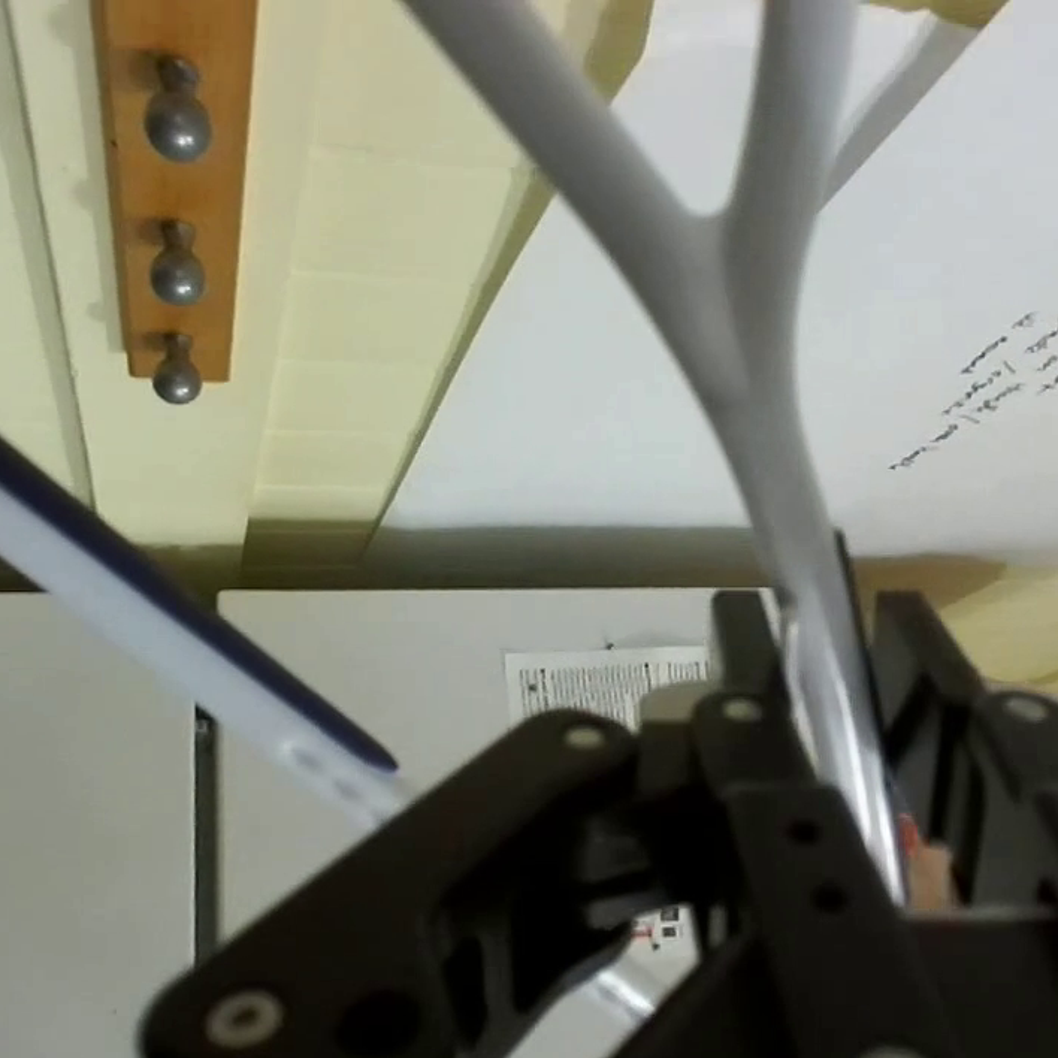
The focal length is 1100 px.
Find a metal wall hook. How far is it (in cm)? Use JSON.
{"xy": [178, 278], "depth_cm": 38.2}
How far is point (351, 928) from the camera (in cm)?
9.1
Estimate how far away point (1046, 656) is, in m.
1.566
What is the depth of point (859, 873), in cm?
9.1
